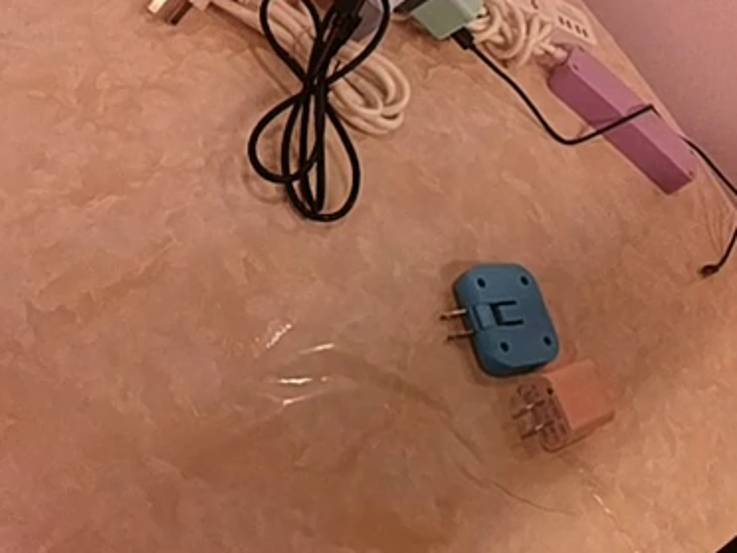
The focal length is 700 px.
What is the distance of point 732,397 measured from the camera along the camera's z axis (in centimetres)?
50.9

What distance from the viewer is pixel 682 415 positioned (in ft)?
1.518

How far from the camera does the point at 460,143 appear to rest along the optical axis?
1.558 ft

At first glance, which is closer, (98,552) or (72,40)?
(98,552)

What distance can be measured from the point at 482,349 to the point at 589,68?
31.0cm

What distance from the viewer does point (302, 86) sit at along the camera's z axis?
39.0 centimetres

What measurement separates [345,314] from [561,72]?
326mm

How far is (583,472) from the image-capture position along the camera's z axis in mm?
390

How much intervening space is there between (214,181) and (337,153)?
0.271 ft

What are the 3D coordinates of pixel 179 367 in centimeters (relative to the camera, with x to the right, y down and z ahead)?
(-8.5, 3.9, 30.4)

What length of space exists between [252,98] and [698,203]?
45.0cm

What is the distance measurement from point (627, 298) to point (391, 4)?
0.267 meters

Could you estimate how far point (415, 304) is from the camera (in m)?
0.387

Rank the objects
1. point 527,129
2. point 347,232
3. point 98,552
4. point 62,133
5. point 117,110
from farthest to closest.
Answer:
1. point 527,129
2. point 347,232
3. point 117,110
4. point 62,133
5. point 98,552

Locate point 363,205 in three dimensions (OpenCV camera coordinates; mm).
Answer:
(-3, -41, 403)

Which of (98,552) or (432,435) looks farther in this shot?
(432,435)

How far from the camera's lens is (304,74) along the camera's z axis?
398 millimetres

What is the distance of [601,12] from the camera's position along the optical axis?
0.781 m

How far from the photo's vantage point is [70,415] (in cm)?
27.0

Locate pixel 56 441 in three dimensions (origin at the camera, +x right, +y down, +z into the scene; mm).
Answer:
(-129, 63, 262)

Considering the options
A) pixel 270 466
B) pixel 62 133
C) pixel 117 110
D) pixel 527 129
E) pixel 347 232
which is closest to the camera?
pixel 270 466

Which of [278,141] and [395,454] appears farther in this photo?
[278,141]

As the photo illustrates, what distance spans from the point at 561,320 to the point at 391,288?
12.9 centimetres
